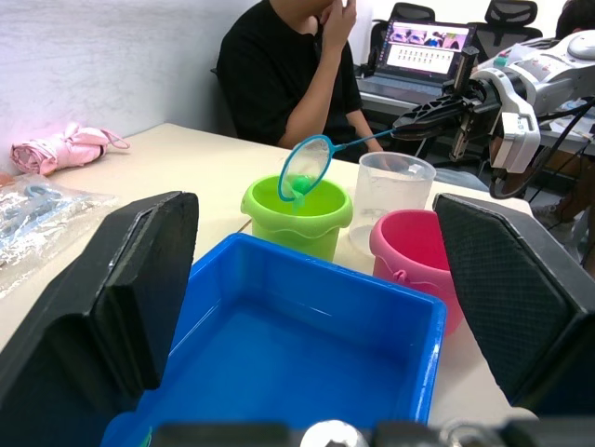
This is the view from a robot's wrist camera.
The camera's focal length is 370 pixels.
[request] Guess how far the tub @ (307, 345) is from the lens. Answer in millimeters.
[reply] 328 millimeters
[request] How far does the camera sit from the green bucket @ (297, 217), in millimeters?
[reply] 352 millimeters
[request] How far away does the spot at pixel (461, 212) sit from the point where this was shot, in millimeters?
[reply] 87 millimeters
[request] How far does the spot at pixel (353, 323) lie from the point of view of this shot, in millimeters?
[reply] 318 millimeters
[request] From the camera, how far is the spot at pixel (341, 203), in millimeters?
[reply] 411 millimeters
